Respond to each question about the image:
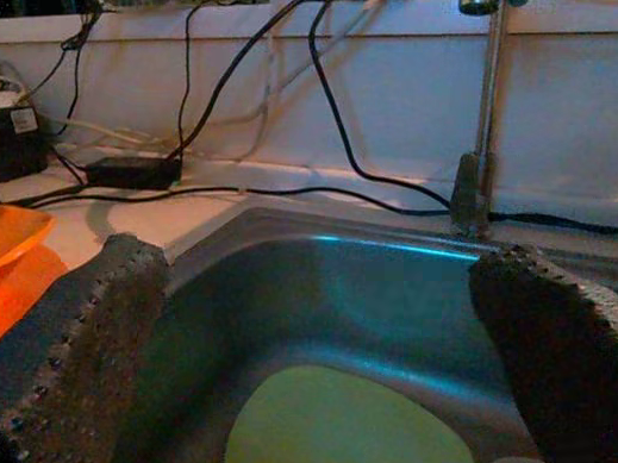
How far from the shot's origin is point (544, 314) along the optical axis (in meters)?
0.081

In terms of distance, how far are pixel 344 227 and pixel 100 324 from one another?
464mm

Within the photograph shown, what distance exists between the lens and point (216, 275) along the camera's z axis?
1.548 feet

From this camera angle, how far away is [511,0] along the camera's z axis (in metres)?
0.273

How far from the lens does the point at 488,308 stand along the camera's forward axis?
0.318 feet

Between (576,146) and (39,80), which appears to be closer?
(576,146)

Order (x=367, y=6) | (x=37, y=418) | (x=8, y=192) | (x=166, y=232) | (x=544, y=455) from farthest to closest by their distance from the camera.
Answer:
(x=8, y=192) > (x=166, y=232) > (x=367, y=6) > (x=544, y=455) > (x=37, y=418)

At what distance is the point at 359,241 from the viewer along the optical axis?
50.2 cm

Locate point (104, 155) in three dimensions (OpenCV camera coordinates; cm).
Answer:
(-31.8, -11.8, 72.1)

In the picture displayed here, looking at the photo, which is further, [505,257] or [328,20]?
[328,20]

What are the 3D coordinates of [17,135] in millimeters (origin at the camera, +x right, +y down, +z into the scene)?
(-446, -147, 703)

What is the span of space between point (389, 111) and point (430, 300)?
0.689ft

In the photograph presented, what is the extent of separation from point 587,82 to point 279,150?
341 millimetres

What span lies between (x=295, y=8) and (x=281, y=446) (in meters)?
0.453

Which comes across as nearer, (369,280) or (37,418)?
(37,418)

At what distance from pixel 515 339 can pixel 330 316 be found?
456 millimetres

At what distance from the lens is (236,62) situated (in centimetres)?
50.7

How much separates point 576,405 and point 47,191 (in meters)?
0.722

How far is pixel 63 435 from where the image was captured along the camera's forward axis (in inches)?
2.37

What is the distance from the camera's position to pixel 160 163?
2.149 feet

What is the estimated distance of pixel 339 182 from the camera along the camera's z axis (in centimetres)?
58.8

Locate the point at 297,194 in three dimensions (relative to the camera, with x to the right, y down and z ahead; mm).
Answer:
(-15, -47, 610)

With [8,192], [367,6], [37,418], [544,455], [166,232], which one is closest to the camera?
[37,418]
